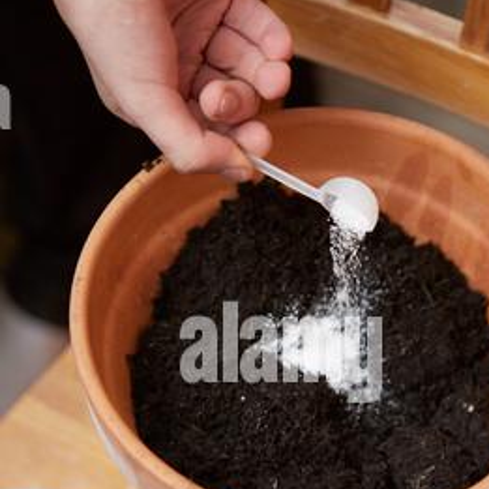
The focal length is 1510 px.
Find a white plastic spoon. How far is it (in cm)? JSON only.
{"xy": [332, 197], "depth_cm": 58.8}
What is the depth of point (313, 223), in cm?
60.6
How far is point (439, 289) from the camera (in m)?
0.596
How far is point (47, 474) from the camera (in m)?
0.602
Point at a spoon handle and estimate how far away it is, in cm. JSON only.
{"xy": [287, 178], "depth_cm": 57.6}
